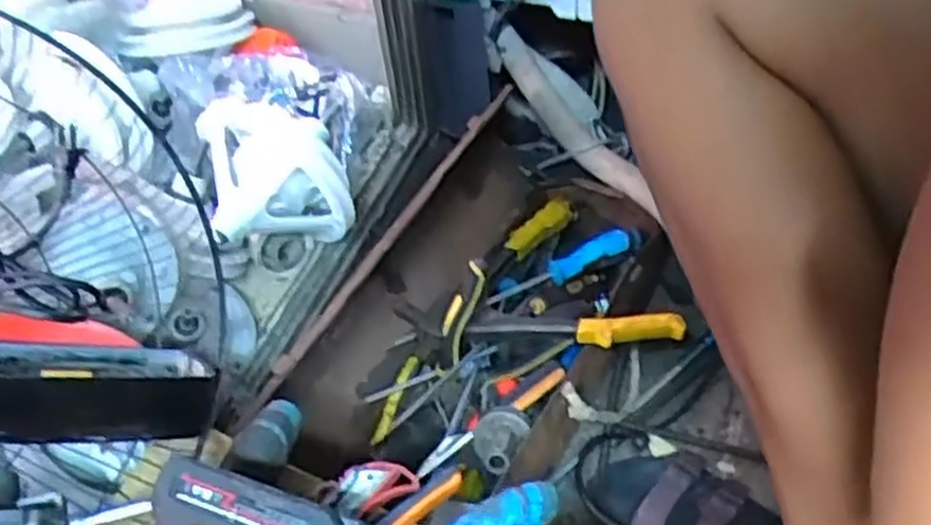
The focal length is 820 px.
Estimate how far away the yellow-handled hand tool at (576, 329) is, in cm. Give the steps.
Opposite edges: (464, 332), (686, 329)
Physical span across the view ≈ 21.9 cm
Span in pixels = sqrt((686 - 464)^2 + (332 - 329)^2) = 222 px
Depth = focal length * physical span / span in pixels = 820 * 21.9 / 222 = 80.9 cm
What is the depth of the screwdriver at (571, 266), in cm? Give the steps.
Opposite edges: (489, 304), (637, 231)
Physical span across the view ≈ 18.1 cm
Span in pixels = sqrt((637 - 489)^2 + (304 - 231)^2) = 165 px
Depth = focal length * physical span / span in pixels = 820 * 18.1 / 165 = 90.0 cm
